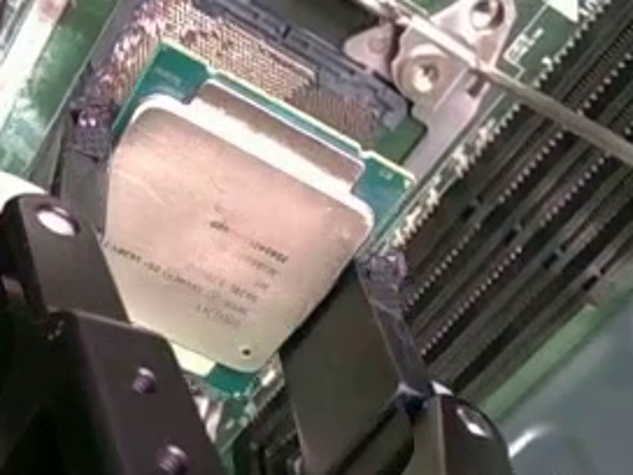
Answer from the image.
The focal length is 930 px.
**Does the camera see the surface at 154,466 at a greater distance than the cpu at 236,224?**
nope

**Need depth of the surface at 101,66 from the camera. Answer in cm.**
15.2 centimetres.

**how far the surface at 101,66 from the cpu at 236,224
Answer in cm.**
Just about 3.6 centimetres.

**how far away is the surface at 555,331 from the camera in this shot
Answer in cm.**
Around 19.7 centimetres.

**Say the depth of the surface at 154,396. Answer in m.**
It's 0.085 metres away.

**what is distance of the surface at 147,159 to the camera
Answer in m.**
Estimated at 0.139 metres.

